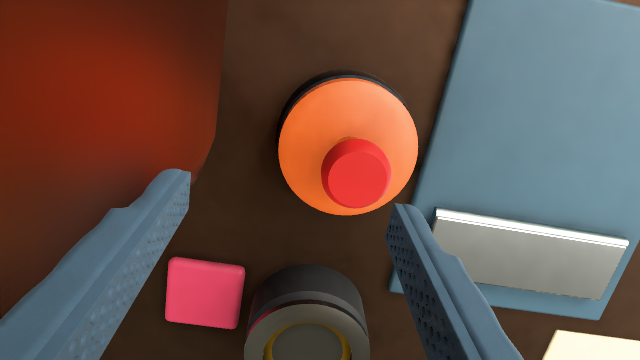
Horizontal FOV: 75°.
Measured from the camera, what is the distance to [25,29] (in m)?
0.07

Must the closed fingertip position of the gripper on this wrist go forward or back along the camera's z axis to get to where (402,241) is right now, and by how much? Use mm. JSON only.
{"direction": "back", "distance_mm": 18}

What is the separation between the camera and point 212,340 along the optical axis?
0.42 m

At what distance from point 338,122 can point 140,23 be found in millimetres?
184

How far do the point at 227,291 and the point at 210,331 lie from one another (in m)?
0.06

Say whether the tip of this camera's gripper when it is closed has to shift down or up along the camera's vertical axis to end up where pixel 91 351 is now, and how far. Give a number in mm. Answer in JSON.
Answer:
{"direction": "down", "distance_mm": 26}

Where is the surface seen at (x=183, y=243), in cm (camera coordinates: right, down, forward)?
(-12.5, 5.8, 37.8)

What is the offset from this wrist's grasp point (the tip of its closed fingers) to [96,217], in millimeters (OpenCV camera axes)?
(-51, 0, -51)

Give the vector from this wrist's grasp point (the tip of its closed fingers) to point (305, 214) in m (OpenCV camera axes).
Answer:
(-0.002, 0.020, 0.204)

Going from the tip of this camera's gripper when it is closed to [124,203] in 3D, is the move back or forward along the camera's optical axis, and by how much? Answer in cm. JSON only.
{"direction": "back", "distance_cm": 3.2}

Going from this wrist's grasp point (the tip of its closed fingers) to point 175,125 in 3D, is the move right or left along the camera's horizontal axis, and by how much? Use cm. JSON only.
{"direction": "left", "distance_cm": 5.2}

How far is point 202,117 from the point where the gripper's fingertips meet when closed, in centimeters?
9.7

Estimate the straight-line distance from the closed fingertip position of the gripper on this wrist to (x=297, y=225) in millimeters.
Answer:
210

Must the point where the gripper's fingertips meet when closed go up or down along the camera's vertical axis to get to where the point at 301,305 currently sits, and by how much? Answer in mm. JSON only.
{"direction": "down", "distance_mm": 91}

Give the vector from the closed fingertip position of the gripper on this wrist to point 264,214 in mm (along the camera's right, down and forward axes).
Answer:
(-38, 20, 203)

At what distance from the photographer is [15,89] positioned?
0.07 meters

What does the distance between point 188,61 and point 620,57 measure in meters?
0.33

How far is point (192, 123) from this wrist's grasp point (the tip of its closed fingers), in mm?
80

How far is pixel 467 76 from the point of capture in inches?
12.80

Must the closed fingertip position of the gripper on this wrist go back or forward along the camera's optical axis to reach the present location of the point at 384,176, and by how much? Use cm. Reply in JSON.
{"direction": "forward", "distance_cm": 8.5}
